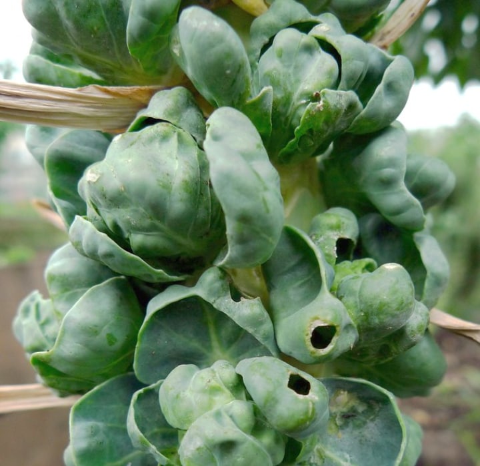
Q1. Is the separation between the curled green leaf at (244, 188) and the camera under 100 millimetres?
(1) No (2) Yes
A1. 1

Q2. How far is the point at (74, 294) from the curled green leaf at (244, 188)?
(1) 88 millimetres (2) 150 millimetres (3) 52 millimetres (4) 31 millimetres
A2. 1

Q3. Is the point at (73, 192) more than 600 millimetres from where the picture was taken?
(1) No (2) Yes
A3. 1

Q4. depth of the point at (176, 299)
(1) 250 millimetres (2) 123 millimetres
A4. 1

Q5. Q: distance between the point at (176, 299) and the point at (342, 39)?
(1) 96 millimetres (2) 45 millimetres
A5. 1

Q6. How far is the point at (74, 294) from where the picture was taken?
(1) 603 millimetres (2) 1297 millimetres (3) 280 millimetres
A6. 3

